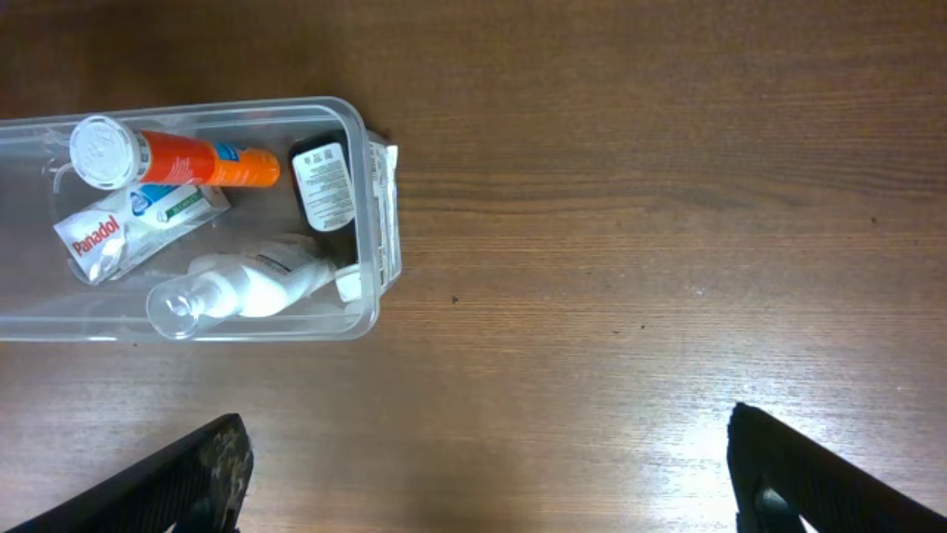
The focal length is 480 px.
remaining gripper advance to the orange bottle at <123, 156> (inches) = 6.1
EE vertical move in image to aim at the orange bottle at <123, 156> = up
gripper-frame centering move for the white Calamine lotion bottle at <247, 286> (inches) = 4.9 left, then 2.0 down
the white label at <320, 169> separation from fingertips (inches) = 10.2
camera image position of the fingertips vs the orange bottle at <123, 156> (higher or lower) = lower
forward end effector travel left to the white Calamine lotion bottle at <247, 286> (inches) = 6.5
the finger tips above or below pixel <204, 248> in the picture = below
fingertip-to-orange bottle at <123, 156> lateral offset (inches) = 6.5 left
